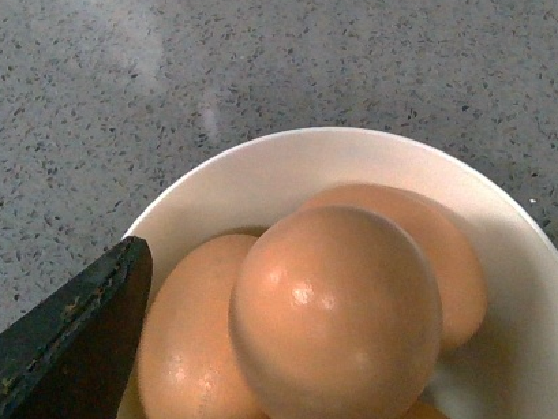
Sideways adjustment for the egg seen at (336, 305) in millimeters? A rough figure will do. 4 millimetres to the left.
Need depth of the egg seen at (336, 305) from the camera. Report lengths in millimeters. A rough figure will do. Roughly 89 millimetres.
